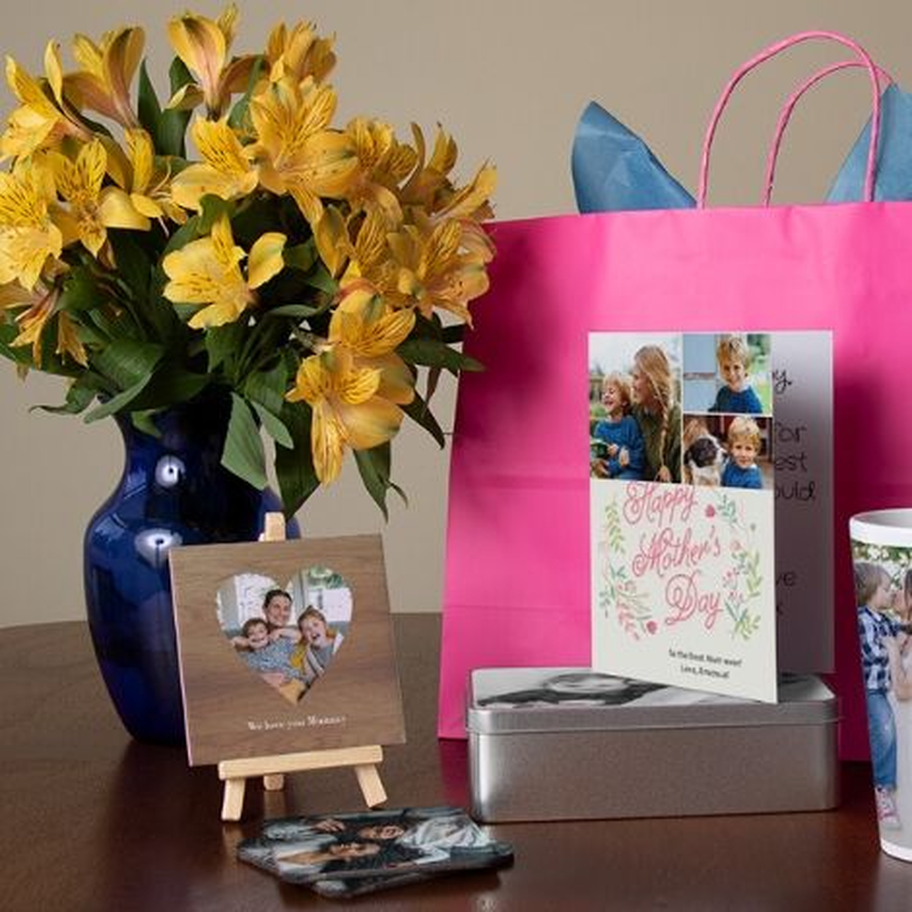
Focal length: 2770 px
The camera sees the glossy blue vase at <142, 548> at a depth of 1.49 m.
Looking through the camera, the photo coaster at <373, 848> is about 1.30 m away.
Relative to the camera, the metal tin box sits at a depth of 1.38 m.
Measured from the camera, the wooden easel at <297, 761> is 1.39 m away.
